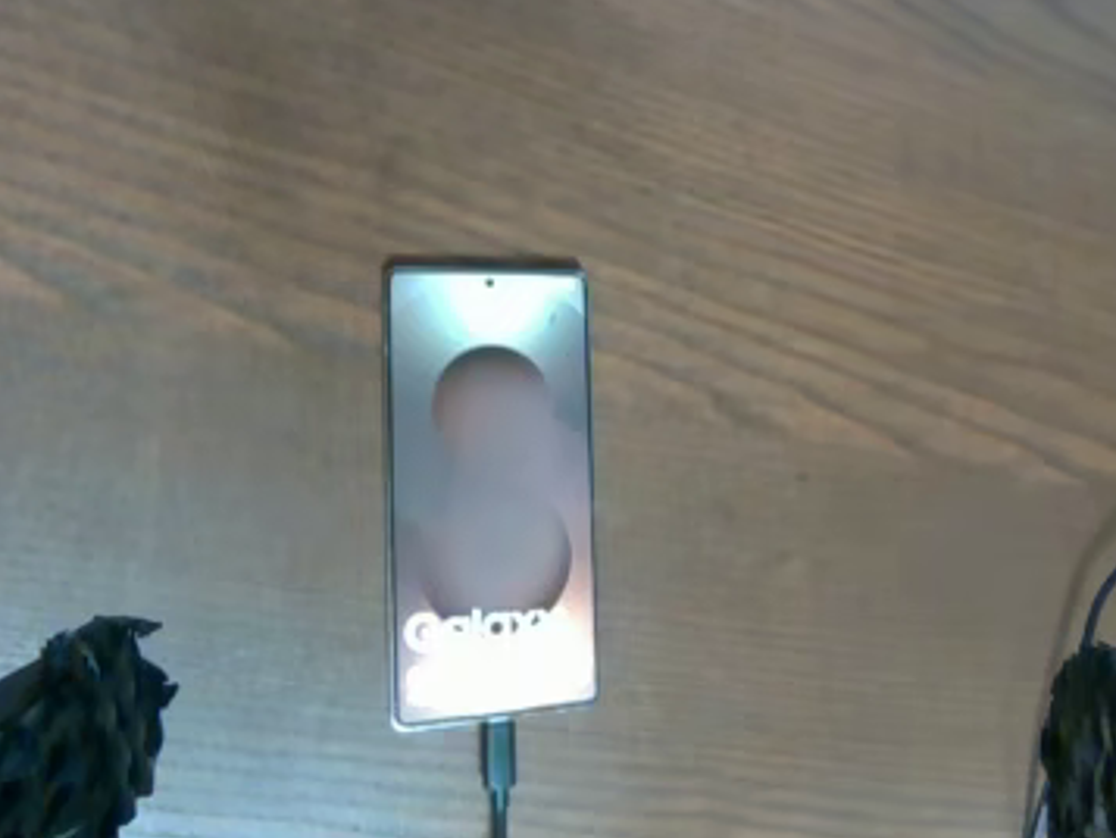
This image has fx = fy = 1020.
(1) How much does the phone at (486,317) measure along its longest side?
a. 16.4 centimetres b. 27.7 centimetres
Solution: a
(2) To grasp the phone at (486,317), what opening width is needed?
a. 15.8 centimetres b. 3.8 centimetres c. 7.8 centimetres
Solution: c
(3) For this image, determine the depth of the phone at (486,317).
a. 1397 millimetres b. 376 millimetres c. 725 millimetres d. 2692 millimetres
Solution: b
